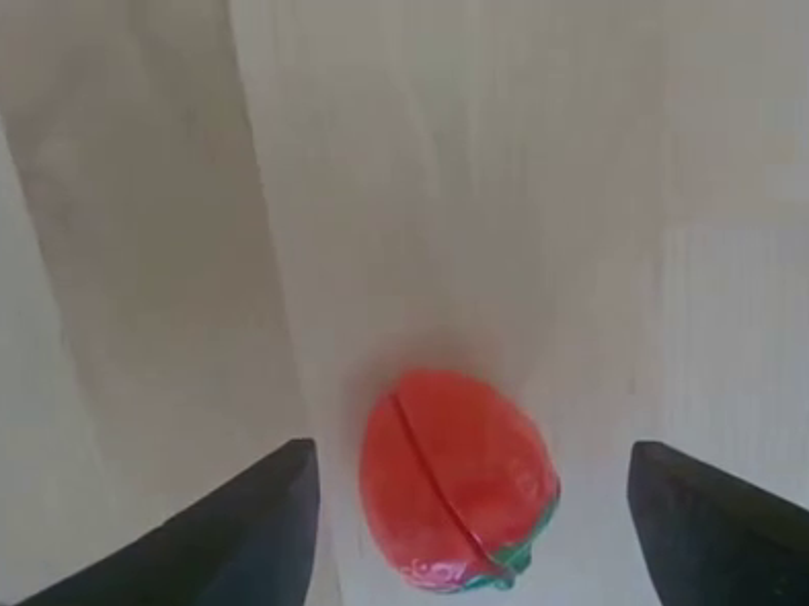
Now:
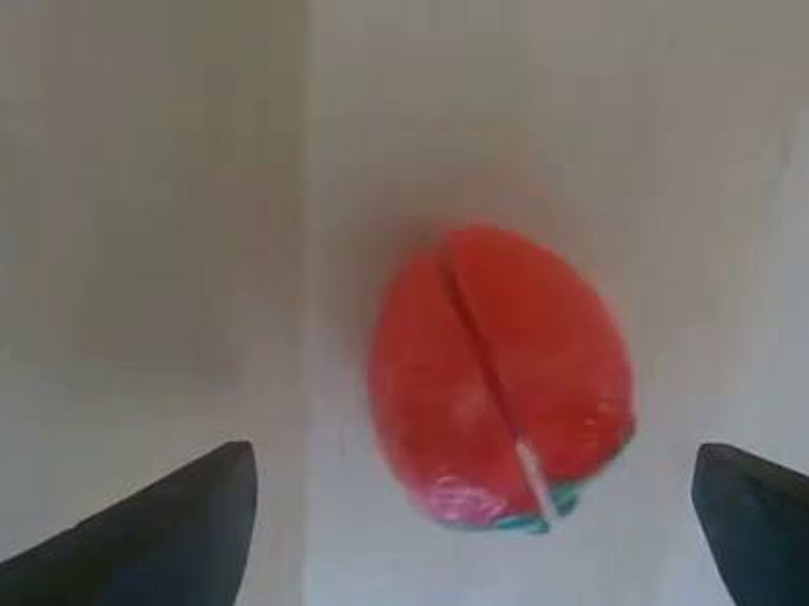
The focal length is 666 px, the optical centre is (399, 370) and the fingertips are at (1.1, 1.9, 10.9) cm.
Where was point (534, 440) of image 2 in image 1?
[476, 520]
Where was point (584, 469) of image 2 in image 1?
[523, 534]
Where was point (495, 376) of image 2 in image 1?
[440, 479]
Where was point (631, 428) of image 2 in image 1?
[555, 496]
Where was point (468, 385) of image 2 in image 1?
[421, 488]
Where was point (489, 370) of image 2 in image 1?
[430, 474]
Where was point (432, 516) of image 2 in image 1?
[421, 588]
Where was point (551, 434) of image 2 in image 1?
[488, 514]
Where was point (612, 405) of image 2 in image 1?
[535, 483]
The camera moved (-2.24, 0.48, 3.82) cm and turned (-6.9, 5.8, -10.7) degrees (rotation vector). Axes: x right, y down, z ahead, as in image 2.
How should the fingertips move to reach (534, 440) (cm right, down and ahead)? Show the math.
Same point in image 1: (476, 520)
Lens distortion: small
Corrected for the turn = (476, 520) rotated by (6.9, -5.8, 10.7) degrees = (387, 443)
Disparity in x = 387 - 534 = -147 px
Pixels from centre = 387 - 399 = -12 px
Depth = (focal length · move right - pixels from centre · move ahead) / disparity = (666 · (-2.24) - (-12) · 3.82) / (-147) = (-1491.84 - (-45.84)) / (-147) = -1446 / (-147) = 9.8 cm
Right of the camera = (x - centre x) · depth / focal length = (534 - 399) · 9.8 / 666 = 2.0 cm
Down from the camera = (y - centre y) · depth / focal length = (440 - 370) · 9.8 / 666 = 1.0 cm
Offset = (right, down, depth) - fingertips = (2.0, 1.0, 9.8) - (1.1, 1.9, 10.9) = (0.9, -0.9, -1.1) cm
Between the fingers? maybe
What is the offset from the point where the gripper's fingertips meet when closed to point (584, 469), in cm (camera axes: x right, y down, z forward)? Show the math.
Same point in image 1: (523, 534)
Lens distortion: small
Corrected for the turn = (523, 534) rotated by (6.9, -5.8, 10.7) degrees = (429, 463)
Disparity in x = 429 - 584 = -155 px
Pixels from centre = 429 - 399 = 30 px
Depth = (focal length · move right - pixels from centre · move ahead) / disparity = (666 · (-2.24) - 30 · 3.82) / (-155) = (-1491.84 - 114.6) / (-155) = -1606.44 / (-155) = 10.4 cm
Right of the camera = (x - centre x) · depth / focal length = (584 - 399) · 10.4 / 666 = 2.9 cm
Down from the camera = (y - centre y) · depth / focal length = (469 - 370) · 10.4 / 666 = 1.5 cm
Offset = (right, down, depth) - fingertips = (2.9, 1.5, 10.4) - (1.1, 1.9, 10.9) = (1.8, -0.4, -0.5) cm
Between the fingers? yes
